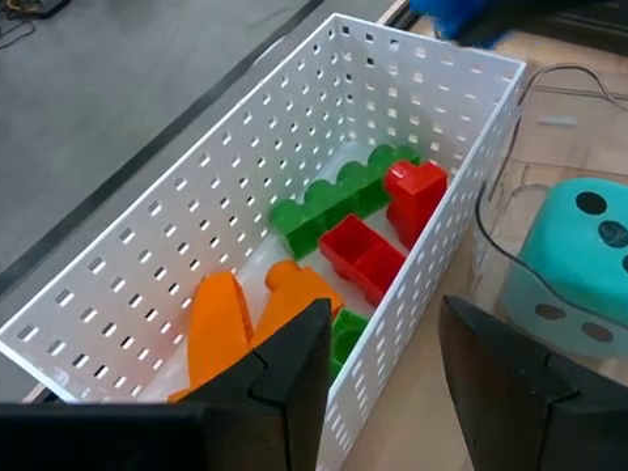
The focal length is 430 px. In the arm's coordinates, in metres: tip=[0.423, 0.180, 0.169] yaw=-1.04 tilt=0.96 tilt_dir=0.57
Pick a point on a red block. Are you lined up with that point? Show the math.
Red block: pixel (363, 255)
Where the gripper would land if lowered straight down: (388, 440)
Gap right in the picture ~ -0.011 m
Gap up in the picture ~ 0.106 m
Picture right, in the arm's axes = (cos(yaw), sin(yaw)) = (cos(-1.04), sin(-1.04)) = (0.506, -0.862)
Picture up, in the arm's axes = (-sin(yaw), cos(yaw)) = (0.862, 0.506)
Move = gap right * picture right + gap up * picture up = -0.011 * (0.506, -0.862) + 0.106 * (0.862, 0.506) = (0.086, 0.063) m
Goal = tip + move = (0.423, 0.180) + (0.086, 0.063) = (0.509, 0.243) m
Distance to move = sqrt(0.086**2 + 0.063**2) = 0.107 m
Lined up (within 0.02 m)? 0.107 >= 0.02, so no
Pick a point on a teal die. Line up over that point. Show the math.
Teal die: pixel (610, 247)
Where the gripper would land if lowered straight down: (388, 440)
Gap right in the picture ~ 0.124 m
Gap up in the picture ~ 0.078 m
Picture right, in the arm's axes = (cos(yaw), sin(yaw)) = (cos(-1.04), sin(-1.04)) = (0.506, -0.862)
Picture up, in the arm's axes = (-sin(yaw), cos(yaw)) = (0.862, 0.506)
Move = gap right * picture right + gap up * picture up = 0.124 * (0.506, -0.862) + 0.078 * (0.862, 0.506) = (0.130, -0.067) m
Goal = tip + move = (0.423, 0.180) + (0.130, -0.067) = (0.553, 0.113) m
Distance to move = sqrt(0.130**2 + (-0.067)**2) = 0.146 m
Lined up before the move (within 0.02 m)? 0.146 >= 0.02, so no
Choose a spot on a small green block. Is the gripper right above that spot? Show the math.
Small green block: pixel (304, 220)
Where the gripper would land if lowered straight down: (388, 440)
Gap right in the picture ~ -0.053 m
Gap up in the picture ~ 0.141 m
Picture right, in the arm's axes = (cos(yaw), sin(yaw)) = (cos(-1.04), sin(-1.04)) = (0.506, -0.862)
Picture up, in the arm's axes = (-sin(yaw), cos(yaw)) = (0.862, 0.506)
Move = gap right * picture right + gap up * picture up = -0.053 * (0.506, -0.862) + 0.141 * (0.862, 0.506) = (0.095, 0.117) m
Goal = tip + move = (0.423, 0.180) + (0.095, 0.117) = (0.518, 0.297) m
Distance to move = sqrt(0.095**2 + 0.117**2) = 0.151 m
Lined up (within 0.02 m)? 0.151 >= 0.02, so no
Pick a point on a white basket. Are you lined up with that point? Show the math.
White basket: pixel (374, 85)
Where the gripper would land if lowered straight down: (388, 440)
Gap right in the picture ~ 0.004 m
Gap up in the picture ~ 0.241 m
Picture right, in the arm's axes = (cos(yaw), sin(yaw)) = (cos(-1.04), sin(-1.04)) = (0.506, -0.862)
Picture up, in the arm's axes = (-sin(yaw), cos(yaw)) = (0.862, 0.506)
Move = gap right * picture right + gap up * picture up = 0.004 * (0.506, -0.862) + 0.241 * (0.862, 0.506) = (0.210, 0.118) m
Goal = tip + move = (0.423, 0.180) + (0.210, 0.118) = (0.633, 0.298) m
Distance to move = sqrt(0.210**2 + 0.118**2) = 0.241 m
Lined up (within 0.02 m)? 0.241 >= 0.02, so no
